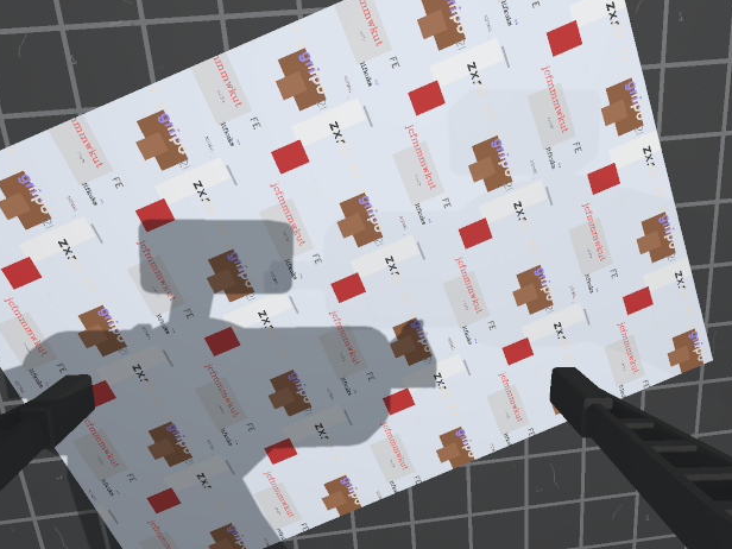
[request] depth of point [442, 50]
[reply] Point [442, 50] appears at a camera distance of 187 mm.
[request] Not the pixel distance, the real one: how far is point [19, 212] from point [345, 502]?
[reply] The 3D distance between point [19, 212] and point [345, 502] comes to 191 mm.
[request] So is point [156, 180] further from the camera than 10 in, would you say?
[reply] no
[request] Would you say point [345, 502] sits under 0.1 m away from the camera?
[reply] no
